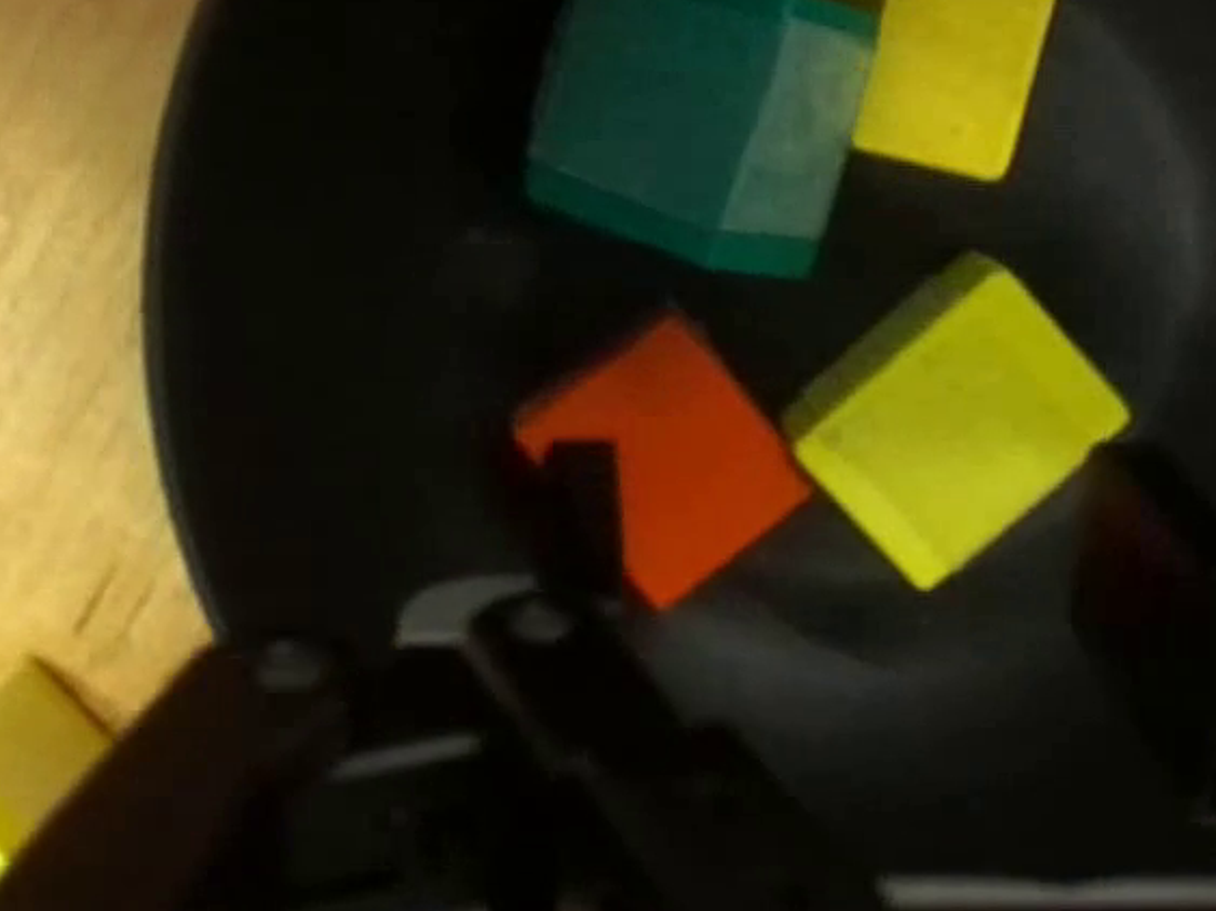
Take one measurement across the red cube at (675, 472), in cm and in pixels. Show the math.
Real span ≈ 3.2 cm
Opposite edges: (589, 365), (740, 553)
Span in pixels = √((740 - 589)² + (553 - 365)²) = 241 px
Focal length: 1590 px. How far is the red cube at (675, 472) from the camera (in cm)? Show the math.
Distance = focal length · real span / span in pixels = 1590 · 3.2 / 241 = 21.1 cm
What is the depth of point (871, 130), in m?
0.199
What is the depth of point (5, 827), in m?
0.211
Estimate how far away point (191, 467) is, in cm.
16.4
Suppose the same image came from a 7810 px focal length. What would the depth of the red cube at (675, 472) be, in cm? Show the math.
Distance = focal length · real span / span in pixels = 7810 · 3.2 / 241 = 103.7 cm
